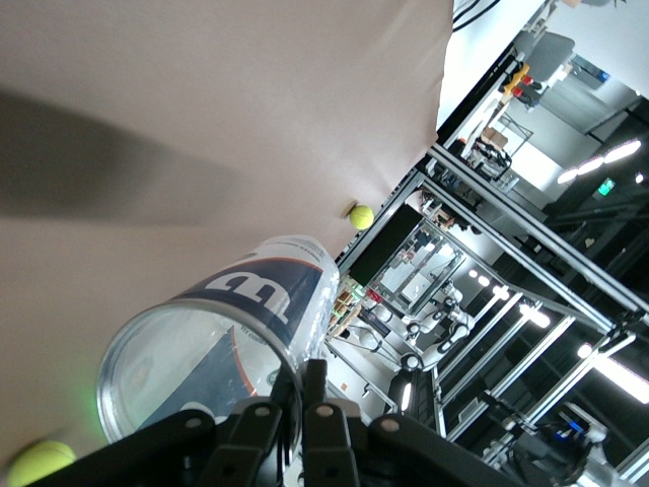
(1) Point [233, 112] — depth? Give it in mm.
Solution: Close to 354 mm.
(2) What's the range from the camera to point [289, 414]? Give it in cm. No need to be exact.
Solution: Roughly 13 cm.
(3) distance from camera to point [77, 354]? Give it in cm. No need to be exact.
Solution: Maybe 42 cm.
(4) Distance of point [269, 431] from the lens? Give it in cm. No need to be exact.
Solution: I'd say 11 cm.
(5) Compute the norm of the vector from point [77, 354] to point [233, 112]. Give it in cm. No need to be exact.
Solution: Best guess: 31 cm.
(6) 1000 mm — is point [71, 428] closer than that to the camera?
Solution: Yes
